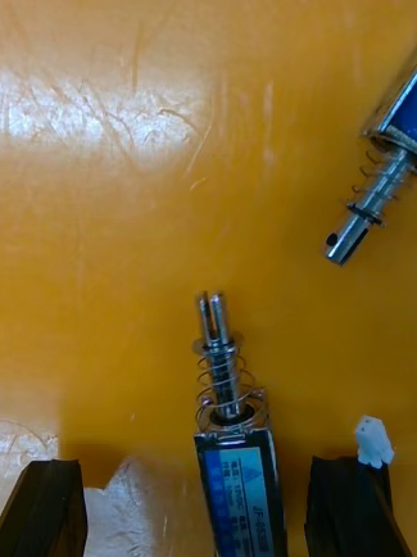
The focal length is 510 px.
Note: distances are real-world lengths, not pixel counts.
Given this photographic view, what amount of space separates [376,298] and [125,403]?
0.055 metres

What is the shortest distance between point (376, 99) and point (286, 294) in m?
0.040

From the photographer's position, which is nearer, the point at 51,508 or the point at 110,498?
the point at 51,508

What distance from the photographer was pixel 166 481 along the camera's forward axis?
111 millimetres

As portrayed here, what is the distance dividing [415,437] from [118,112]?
87 mm

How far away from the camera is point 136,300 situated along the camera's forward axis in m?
0.101

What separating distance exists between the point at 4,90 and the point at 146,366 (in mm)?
61

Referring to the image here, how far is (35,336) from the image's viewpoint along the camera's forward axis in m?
0.105

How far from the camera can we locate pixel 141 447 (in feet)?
0.357

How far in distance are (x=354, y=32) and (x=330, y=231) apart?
0.119 feet

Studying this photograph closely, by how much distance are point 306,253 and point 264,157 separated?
0.020 meters

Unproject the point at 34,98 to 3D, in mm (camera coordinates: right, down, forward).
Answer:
(-34, -35, 93)

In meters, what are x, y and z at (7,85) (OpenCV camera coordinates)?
(-0.039, -0.037, 0.093)

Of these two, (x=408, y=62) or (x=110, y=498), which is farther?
(x=110, y=498)

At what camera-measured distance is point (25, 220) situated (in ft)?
0.325

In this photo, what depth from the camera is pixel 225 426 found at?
0.096 meters

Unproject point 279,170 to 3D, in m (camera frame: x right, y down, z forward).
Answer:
(0.013, -0.020, 0.094)

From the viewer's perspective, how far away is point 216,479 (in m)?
0.098

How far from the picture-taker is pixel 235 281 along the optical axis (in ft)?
0.326

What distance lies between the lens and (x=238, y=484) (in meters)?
0.097
